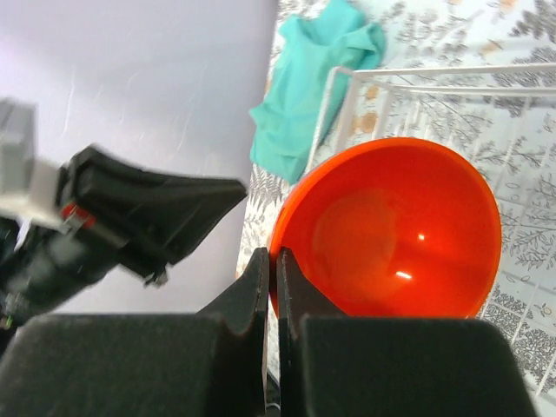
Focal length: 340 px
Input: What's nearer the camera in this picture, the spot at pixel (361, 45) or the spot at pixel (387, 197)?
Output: spot at pixel (387, 197)
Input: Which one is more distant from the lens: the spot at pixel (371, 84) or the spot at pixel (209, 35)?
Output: spot at pixel (209, 35)
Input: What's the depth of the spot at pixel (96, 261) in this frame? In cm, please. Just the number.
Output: 24.4
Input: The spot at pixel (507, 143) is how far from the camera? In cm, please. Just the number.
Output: 31.3
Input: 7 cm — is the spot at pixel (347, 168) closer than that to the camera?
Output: No
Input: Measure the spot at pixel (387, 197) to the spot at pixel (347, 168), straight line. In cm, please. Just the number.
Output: 3.4
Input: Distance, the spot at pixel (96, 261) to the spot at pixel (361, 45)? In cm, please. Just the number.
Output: 37.5
